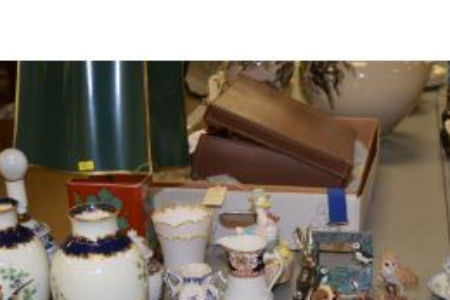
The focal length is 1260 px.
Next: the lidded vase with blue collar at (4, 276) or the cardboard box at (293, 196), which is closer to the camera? The lidded vase with blue collar.
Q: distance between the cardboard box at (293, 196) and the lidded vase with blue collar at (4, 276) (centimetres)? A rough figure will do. About 63 cm.
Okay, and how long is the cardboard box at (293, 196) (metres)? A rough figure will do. About 0.40 m.
